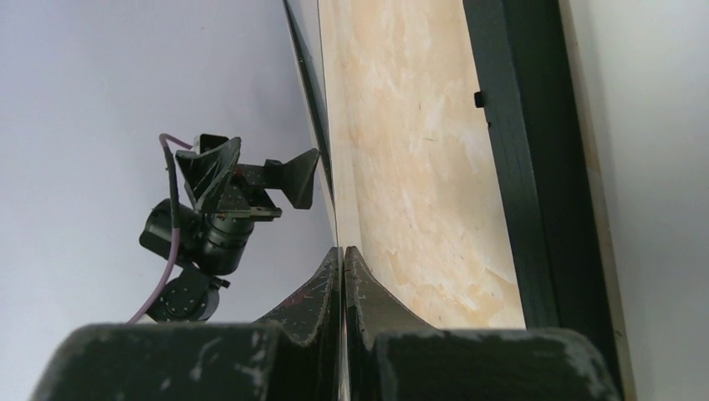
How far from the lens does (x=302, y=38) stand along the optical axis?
1.357 ft

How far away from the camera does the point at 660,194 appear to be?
2.84 inches

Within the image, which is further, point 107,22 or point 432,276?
point 107,22

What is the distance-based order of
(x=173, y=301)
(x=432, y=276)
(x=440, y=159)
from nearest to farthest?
(x=440, y=159), (x=432, y=276), (x=173, y=301)

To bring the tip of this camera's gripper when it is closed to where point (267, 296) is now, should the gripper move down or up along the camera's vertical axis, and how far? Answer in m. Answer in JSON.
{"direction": "down", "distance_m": 0.158}

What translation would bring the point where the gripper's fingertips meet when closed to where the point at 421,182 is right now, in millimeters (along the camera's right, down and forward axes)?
(39, -31, 40)

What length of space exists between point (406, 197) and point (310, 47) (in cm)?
24.6

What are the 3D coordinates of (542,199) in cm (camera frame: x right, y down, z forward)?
(4.5, -0.1, 8.6)

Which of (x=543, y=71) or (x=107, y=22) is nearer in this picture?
(x=543, y=71)

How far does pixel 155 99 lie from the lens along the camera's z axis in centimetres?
53.1

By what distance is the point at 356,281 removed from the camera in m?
0.102

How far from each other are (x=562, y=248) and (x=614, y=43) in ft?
0.152

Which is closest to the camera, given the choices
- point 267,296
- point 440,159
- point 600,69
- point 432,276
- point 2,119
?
point 600,69

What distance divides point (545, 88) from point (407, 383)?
7.8 centimetres

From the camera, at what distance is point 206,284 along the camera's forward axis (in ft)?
1.421

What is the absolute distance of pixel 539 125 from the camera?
8.4 cm

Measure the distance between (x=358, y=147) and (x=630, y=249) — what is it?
9.12 inches

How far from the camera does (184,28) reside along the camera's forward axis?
514mm

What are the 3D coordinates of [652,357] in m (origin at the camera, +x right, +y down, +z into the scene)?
(0.069, 0.036, 0.083)

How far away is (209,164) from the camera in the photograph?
0.372 meters

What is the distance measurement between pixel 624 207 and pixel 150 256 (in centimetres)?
66.1

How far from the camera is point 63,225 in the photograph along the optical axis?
54.7 centimetres

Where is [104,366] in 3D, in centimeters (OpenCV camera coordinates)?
(-2.1, 1.4, 3.1)

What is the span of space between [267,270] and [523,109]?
633 mm

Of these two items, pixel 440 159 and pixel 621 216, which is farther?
pixel 440 159

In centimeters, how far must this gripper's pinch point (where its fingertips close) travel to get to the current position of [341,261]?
2.5

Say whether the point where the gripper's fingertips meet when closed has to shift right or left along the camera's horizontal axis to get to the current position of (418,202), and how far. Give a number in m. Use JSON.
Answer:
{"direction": "right", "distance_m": 0.039}
